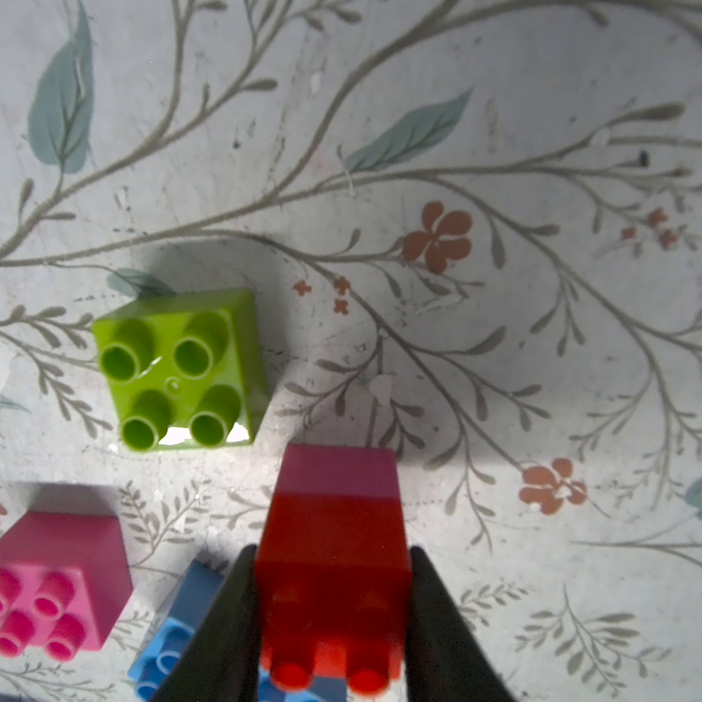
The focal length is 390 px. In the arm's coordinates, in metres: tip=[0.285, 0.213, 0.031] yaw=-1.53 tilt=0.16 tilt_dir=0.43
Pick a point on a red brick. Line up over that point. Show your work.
Red brick: pixel (333, 578)
Where the gripper would land: (341, 567)
Offset right in the image ≈ -0.001 m
Offset up in the image ≈ 0.012 m, after correcting for the viewing angle (in raw pixels, the point is below the landing spot)
Image right, in the arm's axes = (cos(yaw), sin(yaw)) = (cos(-1.53), sin(-1.53)) = (0.041, -0.999)
Image up, in the arm's axes = (-sin(yaw), cos(yaw)) = (0.999, 0.041)
Move = offset right · image right + offset up · image up = -0.001 · (0.041, -0.999) + 0.012 · (0.999, 0.041) = (0.012, 0.001) m
Target = tip + move = (0.285, 0.213) + (0.012, 0.001) = (0.297, 0.214) m
Distance to move = √(0.012² + 0.001²) = 0.012 m
Lined up to begin with (within 0.02 m)? 0.012 < 0.02, so yes
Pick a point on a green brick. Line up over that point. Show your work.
Green brick: pixel (179, 372)
Where the gripper would land: (341, 567)
Offset right in the image ≈ -0.034 m
Offset up in the image ≈ 0.046 m
Image right, in the arm's axes = (cos(yaw), sin(yaw)) = (cos(-1.53), sin(-1.53)) = (0.041, -0.999)
Image up, in the arm's axes = (-sin(yaw), cos(yaw)) = (0.999, 0.041)
Move = offset right · image right + offset up · image up = -0.034 · (0.041, -0.999) + 0.046 · (0.999, 0.041) = (0.045, 0.036) m
Target = tip + move = (0.285, 0.213) + (0.045, 0.036) = (0.330, 0.249) m
Distance to move = √(0.045² + 0.036²) = 0.058 m
Lined up to begin with (within 0.02 m)? 0.058 ≥ 0.02, so no
